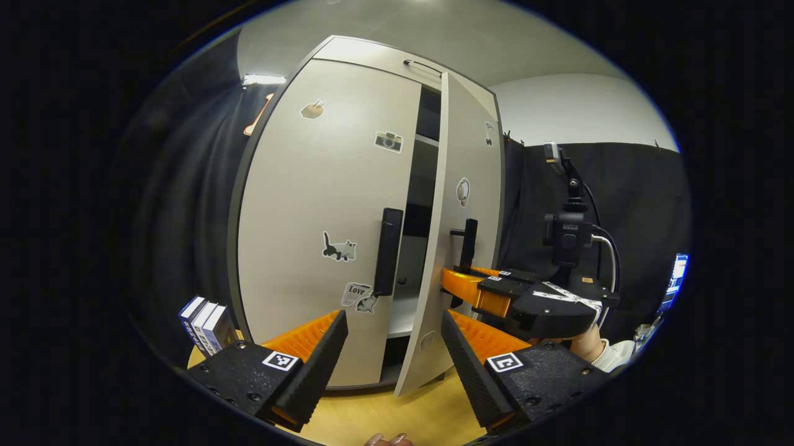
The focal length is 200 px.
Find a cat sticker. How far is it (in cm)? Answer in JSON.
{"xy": [340, 251], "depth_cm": 27.8}
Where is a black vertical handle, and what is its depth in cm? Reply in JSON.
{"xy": [392, 214], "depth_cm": 27.3}
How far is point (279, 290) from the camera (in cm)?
23.9
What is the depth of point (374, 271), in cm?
30.1
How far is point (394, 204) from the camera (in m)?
0.31
